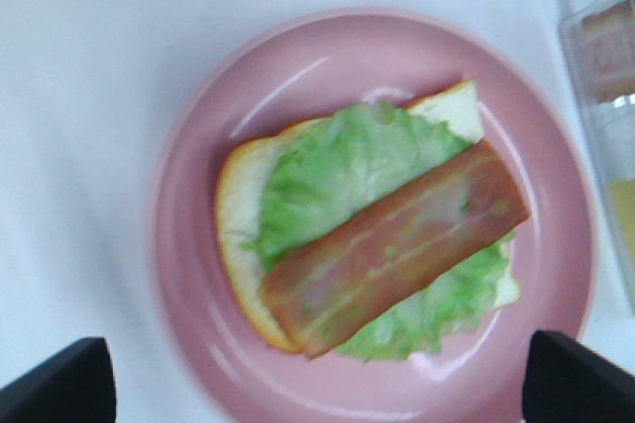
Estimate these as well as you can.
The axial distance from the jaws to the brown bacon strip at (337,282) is 9.4 centimeters.
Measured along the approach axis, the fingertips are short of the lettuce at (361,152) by 12.0 centimeters.
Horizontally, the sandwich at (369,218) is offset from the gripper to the right.
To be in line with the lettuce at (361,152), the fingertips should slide 1.9 centimeters right.
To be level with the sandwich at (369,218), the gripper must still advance 10.8 centimeters.
